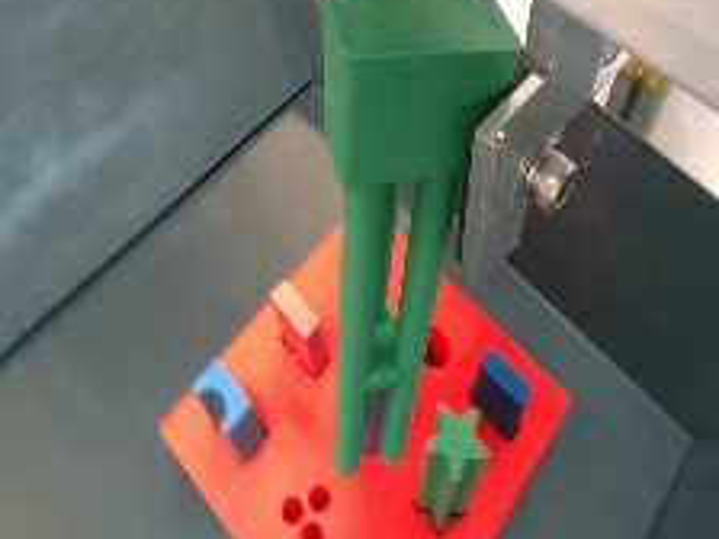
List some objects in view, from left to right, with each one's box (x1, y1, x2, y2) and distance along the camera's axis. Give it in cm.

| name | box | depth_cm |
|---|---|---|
| dark blue block | [193, 359, 266, 462] | 34.9 |
| pink block | [270, 279, 331, 375] | 36.2 |
| green star block | [417, 404, 488, 533] | 27.8 |
| dark blue block | [469, 350, 533, 440] | 35.4 |

